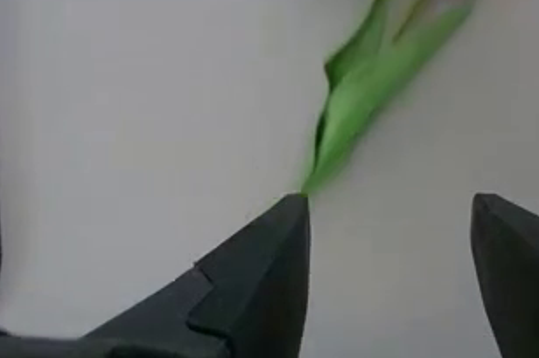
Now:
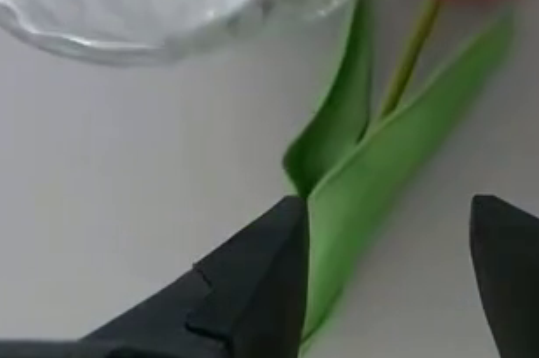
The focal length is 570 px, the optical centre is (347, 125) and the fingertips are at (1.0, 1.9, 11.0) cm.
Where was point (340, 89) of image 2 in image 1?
[363, 31]
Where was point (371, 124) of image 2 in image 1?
[381, 48]
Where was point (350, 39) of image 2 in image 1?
[376, 0]
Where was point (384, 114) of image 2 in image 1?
[388, 46]
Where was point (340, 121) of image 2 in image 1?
[361, 48]
